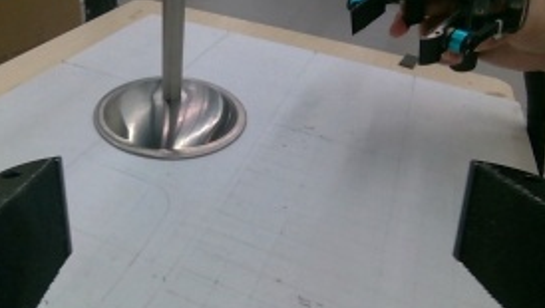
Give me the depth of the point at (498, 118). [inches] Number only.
20.2
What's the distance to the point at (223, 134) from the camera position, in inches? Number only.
15.7
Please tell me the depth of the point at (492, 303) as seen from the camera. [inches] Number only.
11.8
